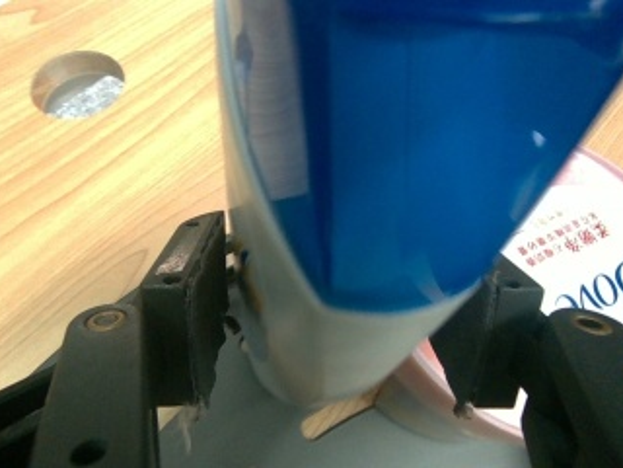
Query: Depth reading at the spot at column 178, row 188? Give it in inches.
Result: about 7.9 inches
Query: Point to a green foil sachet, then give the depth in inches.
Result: no green foil sachet in this image
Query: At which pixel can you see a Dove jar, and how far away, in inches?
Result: column 600, row 264, 4.9 inches
